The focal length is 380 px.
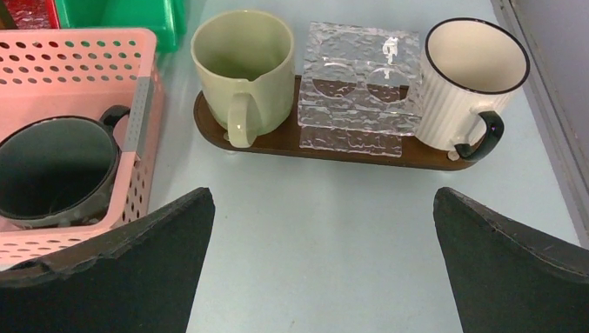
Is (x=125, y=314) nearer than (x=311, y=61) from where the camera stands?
Yes

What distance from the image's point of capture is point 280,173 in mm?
380

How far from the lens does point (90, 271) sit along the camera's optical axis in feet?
0.250

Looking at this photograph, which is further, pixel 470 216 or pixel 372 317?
pixel 372 317

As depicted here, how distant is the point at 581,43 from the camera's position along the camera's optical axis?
438mm

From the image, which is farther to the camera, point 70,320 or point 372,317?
point 372,317

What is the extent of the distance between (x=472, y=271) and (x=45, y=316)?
104 millimetres

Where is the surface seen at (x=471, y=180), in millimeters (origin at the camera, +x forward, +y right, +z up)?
(373, 183, -14)

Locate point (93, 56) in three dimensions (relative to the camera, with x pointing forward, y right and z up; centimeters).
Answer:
(39.6, -20.6, 11.4)

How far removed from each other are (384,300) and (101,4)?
1.623 ft

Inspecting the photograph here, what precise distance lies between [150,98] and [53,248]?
0.456 ft

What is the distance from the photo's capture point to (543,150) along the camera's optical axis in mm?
393

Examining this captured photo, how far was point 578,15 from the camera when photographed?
0.443 meters

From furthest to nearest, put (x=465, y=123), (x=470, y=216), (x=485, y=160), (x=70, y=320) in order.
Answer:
(x=485, y=160) > (x=465, y=123) > (x=470, y=216) > (x=70, y=320)

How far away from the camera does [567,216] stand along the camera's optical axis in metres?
0.353

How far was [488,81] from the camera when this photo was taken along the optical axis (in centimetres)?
33.0

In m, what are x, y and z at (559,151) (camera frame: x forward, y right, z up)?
(0.422, 0.318, 0.017)

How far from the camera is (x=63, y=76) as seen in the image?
16.30 inches

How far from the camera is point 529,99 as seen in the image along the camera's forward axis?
0.454m

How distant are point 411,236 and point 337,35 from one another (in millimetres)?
198

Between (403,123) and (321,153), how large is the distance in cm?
9.5

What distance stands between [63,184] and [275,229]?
7.30 inches

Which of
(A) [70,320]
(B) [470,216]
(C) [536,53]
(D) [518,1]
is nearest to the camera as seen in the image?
(A) [70,320]
